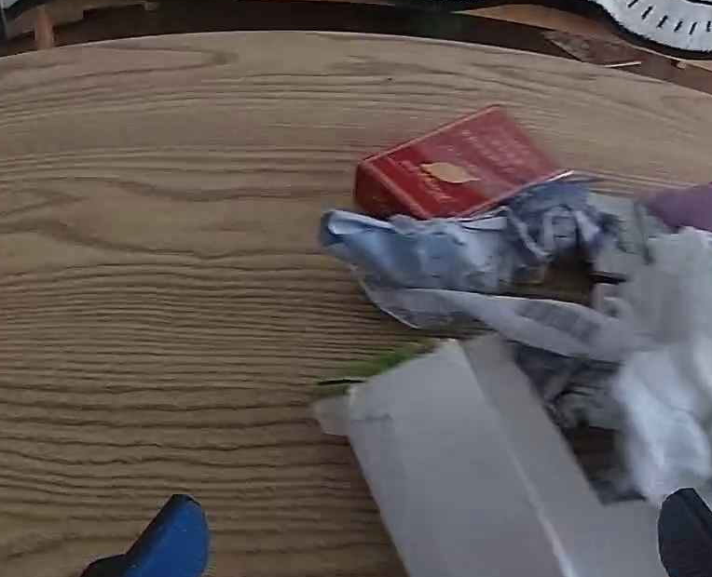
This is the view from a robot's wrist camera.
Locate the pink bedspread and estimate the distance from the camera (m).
I can't find the pink bedspread in this picture.

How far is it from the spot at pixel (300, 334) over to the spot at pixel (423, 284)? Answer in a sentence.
The vector from the spot at pixel (300, 334) to the spot at pixel (423, 284) has a length of 0.050 m.

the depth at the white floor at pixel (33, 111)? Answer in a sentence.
I can't tell, because I don't see any white floor.

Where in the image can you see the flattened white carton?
(500, 508)

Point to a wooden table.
(6, 292)

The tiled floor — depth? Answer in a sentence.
I don't see the tiled floor anywhere in the frame.

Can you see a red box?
yes

